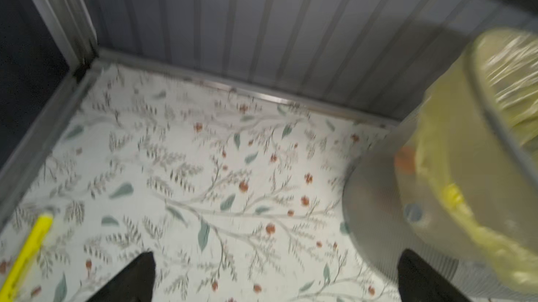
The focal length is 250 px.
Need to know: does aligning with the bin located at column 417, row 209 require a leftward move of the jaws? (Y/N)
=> N
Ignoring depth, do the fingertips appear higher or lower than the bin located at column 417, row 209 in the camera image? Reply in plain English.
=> In the camera image, the fingertips appear lower than the bin located at column 417, row 209.
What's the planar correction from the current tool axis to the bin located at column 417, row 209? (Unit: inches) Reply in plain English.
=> The gripper should go 6.7 in right and 5.0 in down.
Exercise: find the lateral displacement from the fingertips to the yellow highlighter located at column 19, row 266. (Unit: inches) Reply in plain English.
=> 11.2 in left, more or less.
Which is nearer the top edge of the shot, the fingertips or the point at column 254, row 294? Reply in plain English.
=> The fingertips are closer to the top edge than the point at column 254, row 294.
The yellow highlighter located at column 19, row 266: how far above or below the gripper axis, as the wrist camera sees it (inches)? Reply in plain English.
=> That's 6.5 in down, gripper frame.
